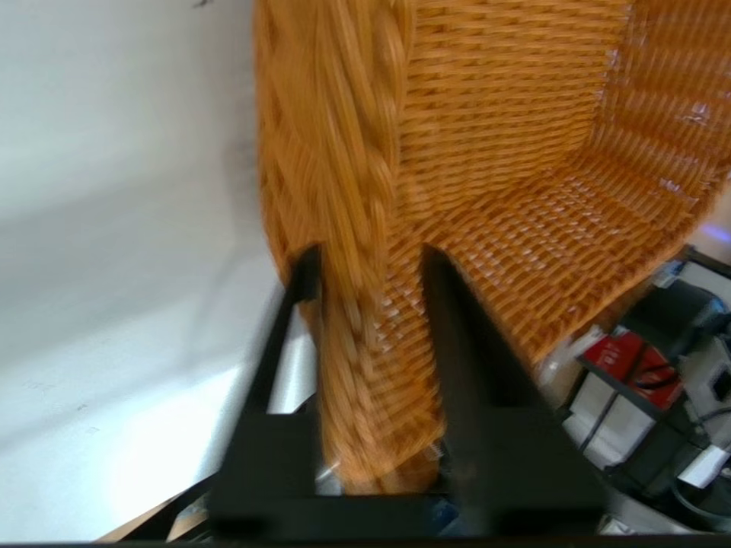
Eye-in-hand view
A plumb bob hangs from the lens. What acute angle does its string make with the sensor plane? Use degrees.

35

